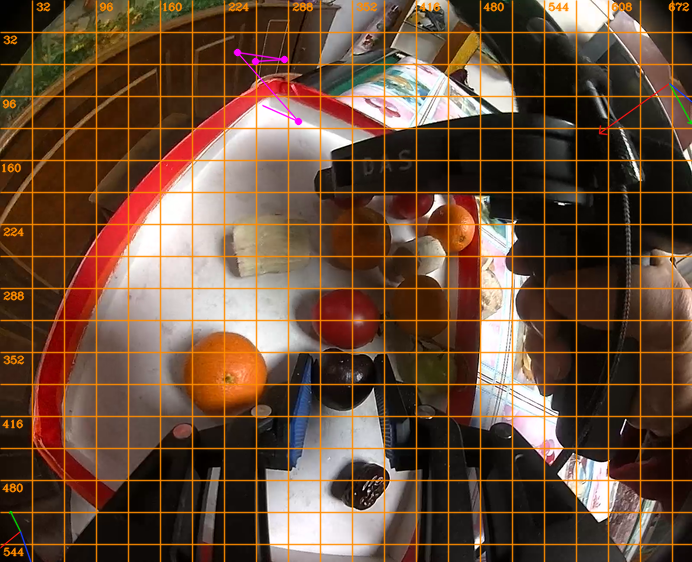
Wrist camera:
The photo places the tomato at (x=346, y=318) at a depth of 12 cm.
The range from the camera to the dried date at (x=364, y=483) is 10 cm.
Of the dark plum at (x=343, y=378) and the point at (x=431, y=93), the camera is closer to the dark plum at (x=343, y=378).
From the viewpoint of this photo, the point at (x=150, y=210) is 11 cm away.
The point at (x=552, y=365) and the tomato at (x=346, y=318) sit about 9 cm from each other.
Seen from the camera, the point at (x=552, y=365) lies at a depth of 7 cm.
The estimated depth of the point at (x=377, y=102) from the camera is 25 cm.
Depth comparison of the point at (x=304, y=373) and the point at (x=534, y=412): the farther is the point at (x=534, y=412).
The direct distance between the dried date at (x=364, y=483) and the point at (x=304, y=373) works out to 6 cm.
